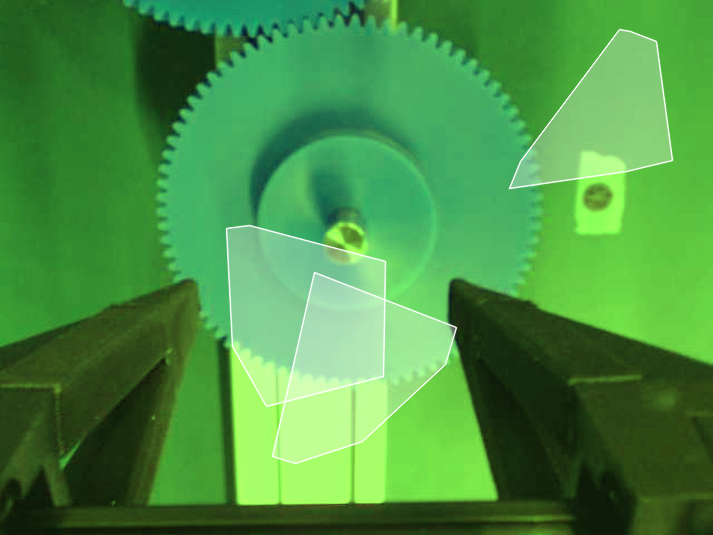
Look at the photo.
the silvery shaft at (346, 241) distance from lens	20.3 cm
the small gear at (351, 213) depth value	21.3 cm
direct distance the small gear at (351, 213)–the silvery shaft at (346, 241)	1.3 cm
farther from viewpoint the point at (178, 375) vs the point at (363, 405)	the point at (363, 405)
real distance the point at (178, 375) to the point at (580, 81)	19.2 cm
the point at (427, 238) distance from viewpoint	22.2 cm
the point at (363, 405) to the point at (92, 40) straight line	18.0 cm
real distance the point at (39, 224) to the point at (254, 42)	11.9 cm
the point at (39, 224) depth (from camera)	28.8 cm
